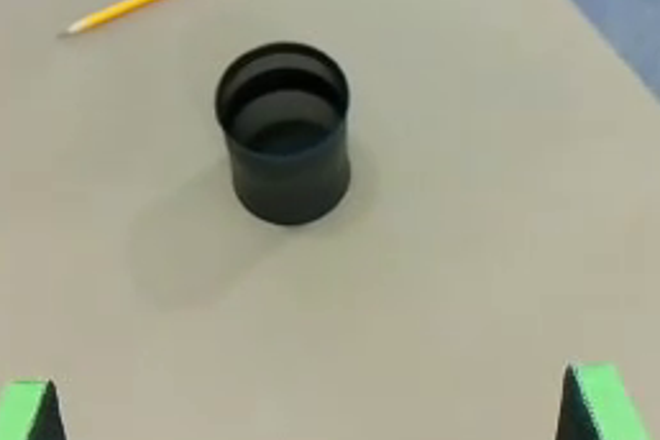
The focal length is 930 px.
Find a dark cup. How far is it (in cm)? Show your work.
Pixel: (282, 95)
Edges: (282, 44), (282, 223)
Span in the image = 223 − 44 = 179 px
Actual span ≈ 11.9 cm
Depth = focal length × actual span ÷ span in the image = 930 × 11.9 ÷ 179 = 61.8 cm
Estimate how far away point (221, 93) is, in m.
0.57
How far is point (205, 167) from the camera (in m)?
0.65
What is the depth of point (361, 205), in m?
0.63
